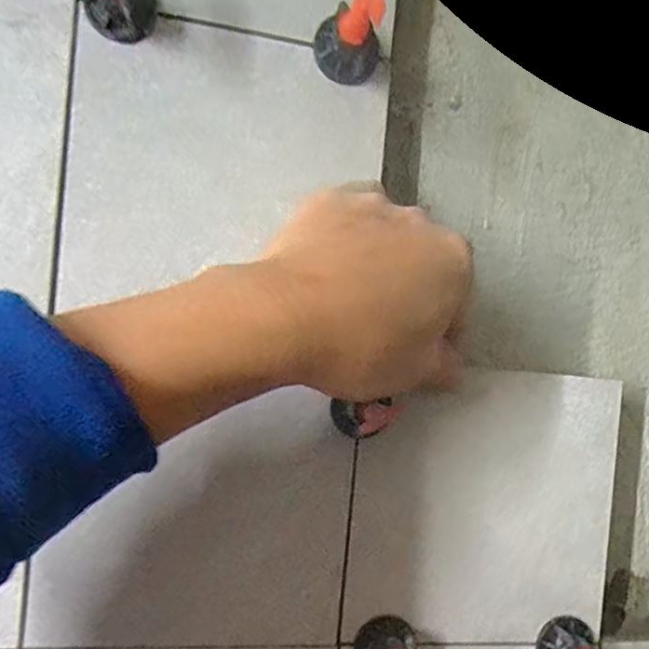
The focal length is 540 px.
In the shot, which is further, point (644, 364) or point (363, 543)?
point (644, 364)

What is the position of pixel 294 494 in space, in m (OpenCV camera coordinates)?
(-0.015, 0.088, 0.273)

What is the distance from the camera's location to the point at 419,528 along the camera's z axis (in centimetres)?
28.0

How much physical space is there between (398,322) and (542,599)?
202mm

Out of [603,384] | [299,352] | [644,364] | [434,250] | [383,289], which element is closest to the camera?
[299,352]

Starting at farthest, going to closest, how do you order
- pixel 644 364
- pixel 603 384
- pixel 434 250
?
pixel 644 364
pixel 603 384
pixel 434 250

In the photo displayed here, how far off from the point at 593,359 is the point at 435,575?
16.2 centimetres

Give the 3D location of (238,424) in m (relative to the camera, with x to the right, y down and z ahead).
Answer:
(-0.041, 0.048, 0.260)

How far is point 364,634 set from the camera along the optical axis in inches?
10.67

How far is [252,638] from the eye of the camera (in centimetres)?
26.3

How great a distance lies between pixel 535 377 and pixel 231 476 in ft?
0.557

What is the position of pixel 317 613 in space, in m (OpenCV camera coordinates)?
(-0.003, 0.149, 0.269)

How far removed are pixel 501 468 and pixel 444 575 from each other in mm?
65

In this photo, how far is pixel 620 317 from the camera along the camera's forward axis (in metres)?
0.333

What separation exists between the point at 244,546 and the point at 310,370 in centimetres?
13.7

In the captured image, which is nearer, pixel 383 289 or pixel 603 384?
pixel 383 289

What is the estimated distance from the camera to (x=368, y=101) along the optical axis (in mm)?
287

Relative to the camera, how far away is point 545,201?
32.7 centimetres

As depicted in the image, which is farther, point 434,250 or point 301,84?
point 301,84

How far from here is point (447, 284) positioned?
0.210 m

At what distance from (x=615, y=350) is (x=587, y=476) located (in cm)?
8.5

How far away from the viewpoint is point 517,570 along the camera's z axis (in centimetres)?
28.5

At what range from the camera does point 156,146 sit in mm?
269
